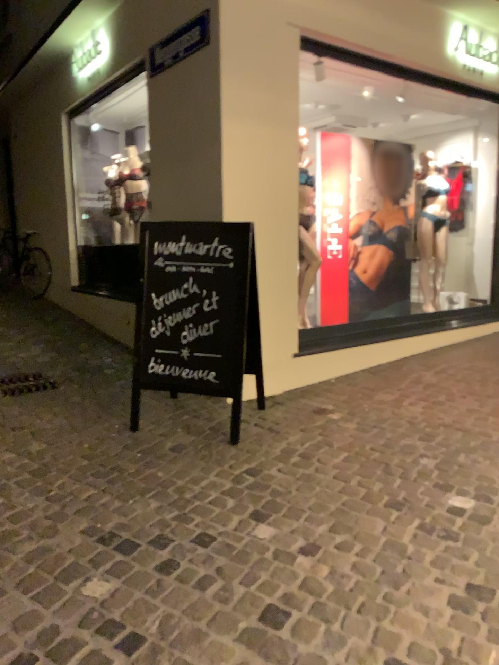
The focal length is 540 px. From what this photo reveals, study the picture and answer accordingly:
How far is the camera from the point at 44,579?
6.35 ft

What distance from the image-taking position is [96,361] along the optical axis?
15.2 feet

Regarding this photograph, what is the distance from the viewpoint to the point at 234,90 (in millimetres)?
3477

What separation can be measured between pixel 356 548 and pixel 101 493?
3.86 ft

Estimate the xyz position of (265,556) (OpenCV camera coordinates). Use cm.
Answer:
(6, 87, 204)

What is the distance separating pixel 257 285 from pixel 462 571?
224 centimetres

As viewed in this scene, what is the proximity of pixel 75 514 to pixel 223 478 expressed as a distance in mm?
705

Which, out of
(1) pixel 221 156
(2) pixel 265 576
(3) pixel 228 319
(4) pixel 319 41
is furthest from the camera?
(4) pixel 319 41

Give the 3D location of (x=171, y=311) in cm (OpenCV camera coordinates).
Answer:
(-45, -8, 318)

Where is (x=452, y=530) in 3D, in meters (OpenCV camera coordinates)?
(0.82, 0.83, 2.19)

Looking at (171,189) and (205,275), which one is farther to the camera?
(171,189)

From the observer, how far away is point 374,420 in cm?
340

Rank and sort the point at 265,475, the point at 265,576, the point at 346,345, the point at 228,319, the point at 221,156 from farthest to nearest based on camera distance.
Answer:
1. the point at 346,345
2. the point at 221,156
3. the point at 228,319
4. the point at 265,475
5. the point at 265,576

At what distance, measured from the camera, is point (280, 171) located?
378 cm

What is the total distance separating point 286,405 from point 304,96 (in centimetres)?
290

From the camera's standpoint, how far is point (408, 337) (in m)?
4.89

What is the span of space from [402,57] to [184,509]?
390 centimetres

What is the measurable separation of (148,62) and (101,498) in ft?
10.6

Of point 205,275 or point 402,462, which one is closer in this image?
point 402,462

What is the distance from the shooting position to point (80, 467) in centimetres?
277

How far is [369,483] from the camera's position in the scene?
259 centimetres

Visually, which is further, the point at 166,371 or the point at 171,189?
the point at 171,189

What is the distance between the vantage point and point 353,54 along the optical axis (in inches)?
161
